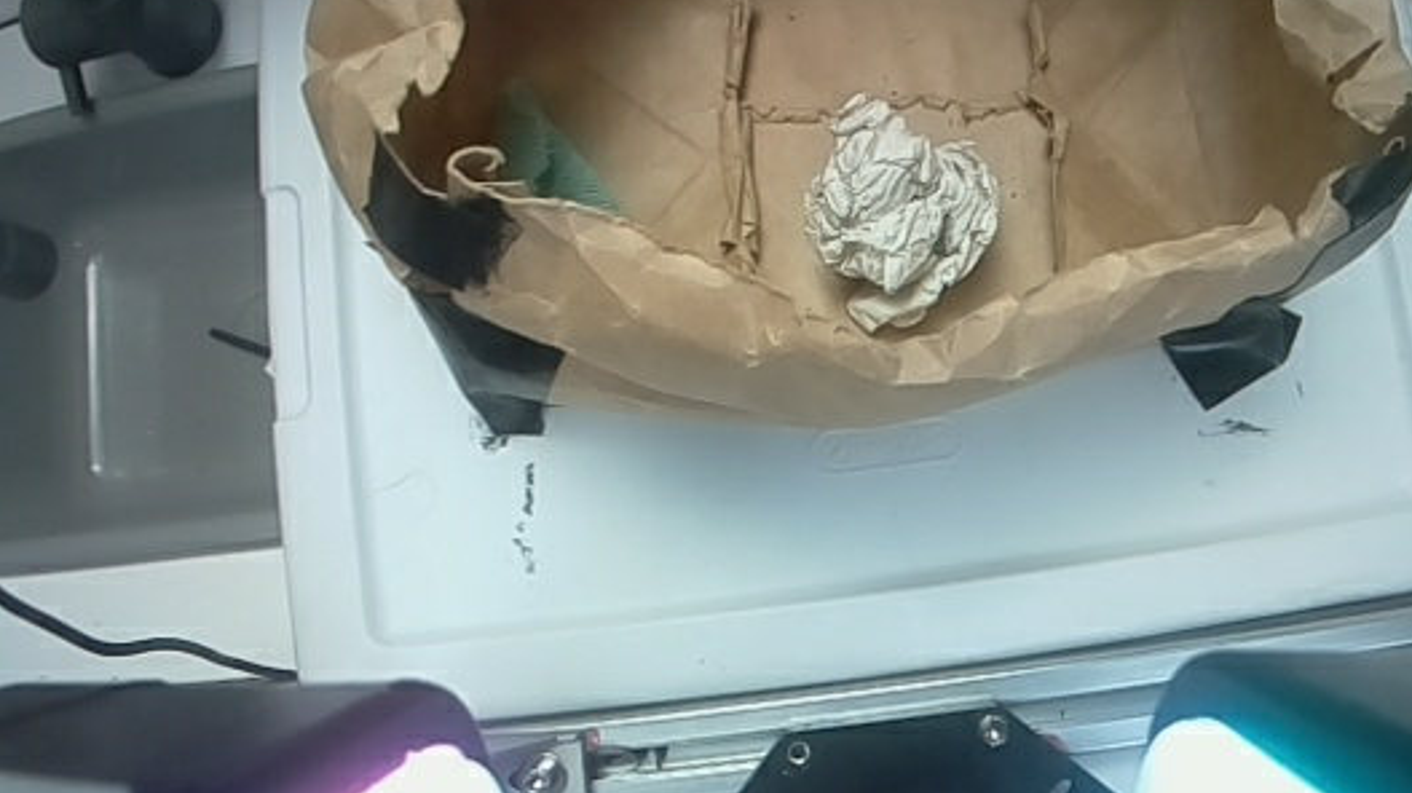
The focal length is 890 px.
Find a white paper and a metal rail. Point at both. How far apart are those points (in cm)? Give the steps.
White paper: at (906, 212), depth ≈ 26.7 cm
Metal rail: at (1099, 695), depth ≈ 28.8 cm
Gap in the image plane ≈ 16.7 cm
Depth gap = 28.8 - 26.7 = 2.1 cm
Distance = √(gap in the image plane² + depth gap²) = √(16.7² + 2.1²) = 16.8 cm
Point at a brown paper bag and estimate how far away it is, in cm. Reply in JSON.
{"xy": [381, 9], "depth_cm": 19.9}
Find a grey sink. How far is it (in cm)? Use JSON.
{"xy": [108, 336], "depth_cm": 39.2}
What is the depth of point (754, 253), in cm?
29.8
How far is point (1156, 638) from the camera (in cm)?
29.1
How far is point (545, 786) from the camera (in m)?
0.287
